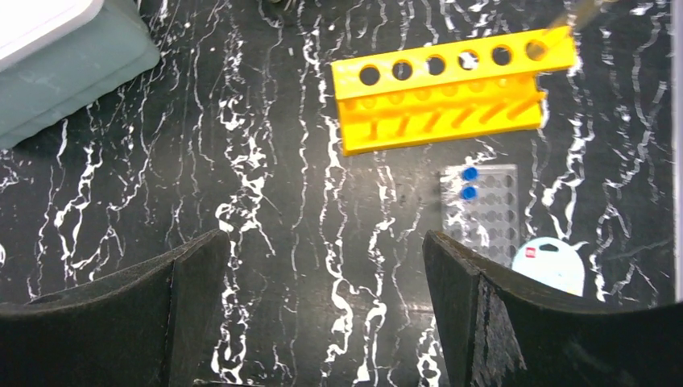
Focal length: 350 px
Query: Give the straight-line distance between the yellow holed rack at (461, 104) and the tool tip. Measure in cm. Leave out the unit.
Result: 30.0
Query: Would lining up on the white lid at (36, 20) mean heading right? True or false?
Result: False.
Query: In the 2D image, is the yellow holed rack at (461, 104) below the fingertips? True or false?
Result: False.
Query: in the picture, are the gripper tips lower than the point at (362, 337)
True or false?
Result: False.
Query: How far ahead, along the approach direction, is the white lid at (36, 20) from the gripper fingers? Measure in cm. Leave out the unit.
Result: 23.1
